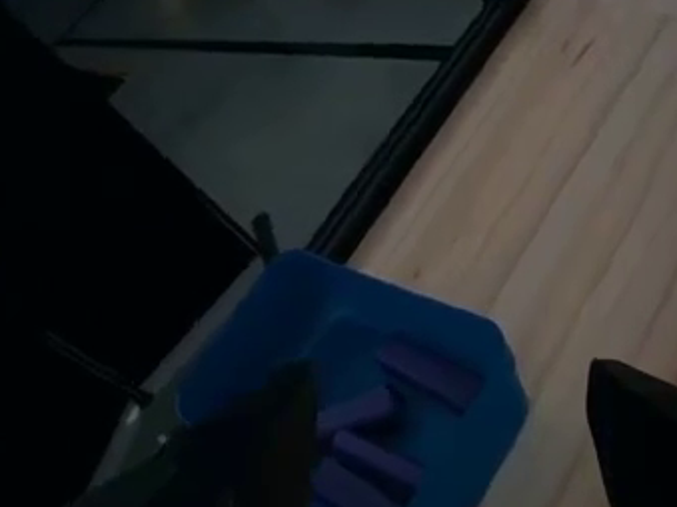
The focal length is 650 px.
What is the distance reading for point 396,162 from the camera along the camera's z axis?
51.1cm

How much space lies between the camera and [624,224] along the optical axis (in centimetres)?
37.6

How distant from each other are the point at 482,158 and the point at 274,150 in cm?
189.8

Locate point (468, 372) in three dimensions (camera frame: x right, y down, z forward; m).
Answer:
(0.074, 0.067, 0.359)

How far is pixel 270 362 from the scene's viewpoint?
1.442ft

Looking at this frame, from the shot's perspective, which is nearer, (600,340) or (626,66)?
(600,340)

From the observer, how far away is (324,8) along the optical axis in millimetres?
2779

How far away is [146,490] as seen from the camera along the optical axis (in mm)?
64

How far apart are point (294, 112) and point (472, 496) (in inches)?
86.17

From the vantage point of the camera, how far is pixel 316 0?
2864mm

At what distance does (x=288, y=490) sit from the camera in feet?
0.284

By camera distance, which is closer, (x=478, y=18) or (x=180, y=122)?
(x=478, y=18)

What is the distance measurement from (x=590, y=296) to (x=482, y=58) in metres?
0.264

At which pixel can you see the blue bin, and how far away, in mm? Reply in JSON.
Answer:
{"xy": [390, 420], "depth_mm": 372}

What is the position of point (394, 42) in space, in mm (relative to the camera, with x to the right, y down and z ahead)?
(204, -753, 2328)

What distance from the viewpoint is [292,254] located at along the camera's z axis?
416 mm

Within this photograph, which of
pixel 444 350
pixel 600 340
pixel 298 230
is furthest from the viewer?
pixel 298 230

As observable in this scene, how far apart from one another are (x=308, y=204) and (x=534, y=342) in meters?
1.692
